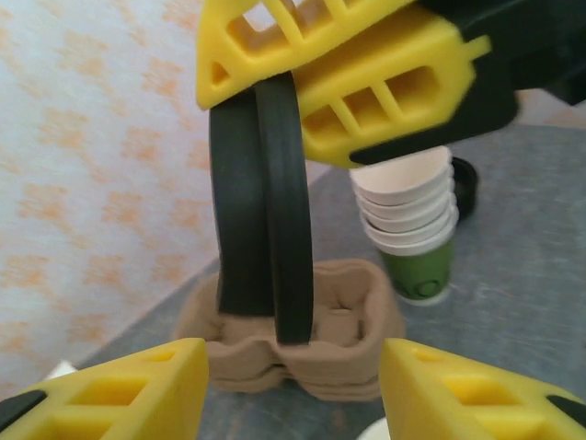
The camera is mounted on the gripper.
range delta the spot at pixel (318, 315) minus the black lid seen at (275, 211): 283 mm
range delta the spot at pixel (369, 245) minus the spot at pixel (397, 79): 430 mm
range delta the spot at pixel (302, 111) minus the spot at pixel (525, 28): 22 mm
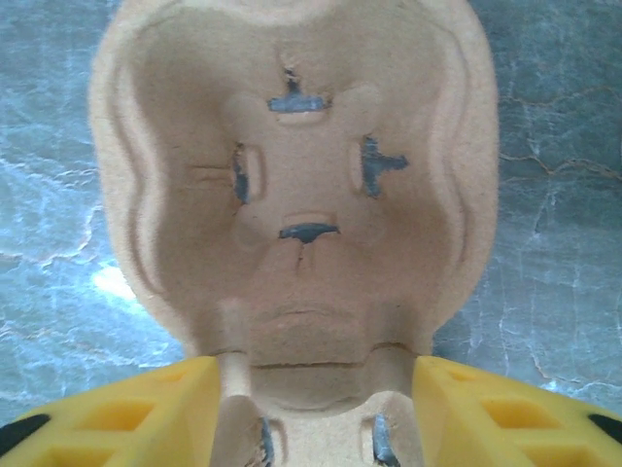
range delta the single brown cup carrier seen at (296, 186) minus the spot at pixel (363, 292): 38 mm
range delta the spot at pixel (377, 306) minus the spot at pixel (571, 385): -45 mm
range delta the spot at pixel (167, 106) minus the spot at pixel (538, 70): -27 mm
